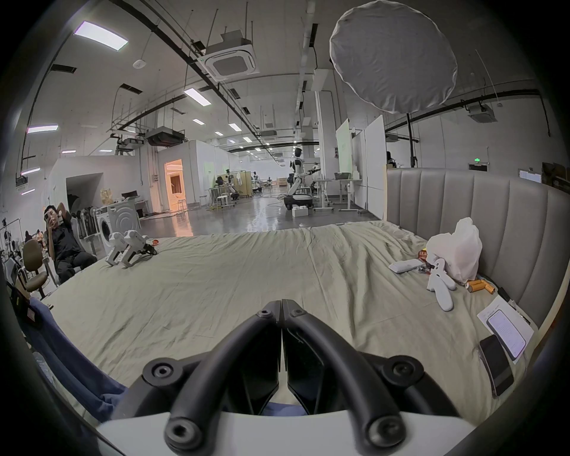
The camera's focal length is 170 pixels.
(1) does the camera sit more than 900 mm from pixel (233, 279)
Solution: no
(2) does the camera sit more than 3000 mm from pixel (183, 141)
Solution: yes
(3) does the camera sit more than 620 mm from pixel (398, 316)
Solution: no
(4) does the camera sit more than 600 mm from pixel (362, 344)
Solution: no
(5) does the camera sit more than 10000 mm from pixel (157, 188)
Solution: no
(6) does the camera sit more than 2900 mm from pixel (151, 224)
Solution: yes
